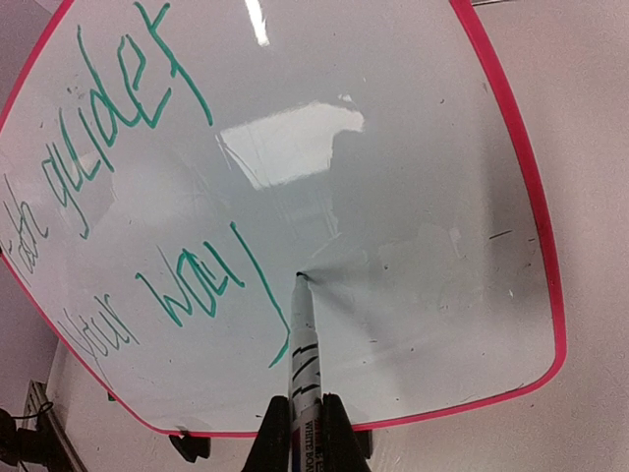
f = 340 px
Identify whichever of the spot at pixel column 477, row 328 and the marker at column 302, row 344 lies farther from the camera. The spot at pixel column 477, row 328
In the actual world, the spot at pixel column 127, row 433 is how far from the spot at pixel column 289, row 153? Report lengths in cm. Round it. 41cm
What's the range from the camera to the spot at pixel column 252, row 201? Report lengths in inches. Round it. 5in
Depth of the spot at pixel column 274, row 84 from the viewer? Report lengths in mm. 103mm
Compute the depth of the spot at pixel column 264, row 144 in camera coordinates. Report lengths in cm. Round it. 11cm
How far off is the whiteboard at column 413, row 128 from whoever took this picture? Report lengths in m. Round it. 0.10m
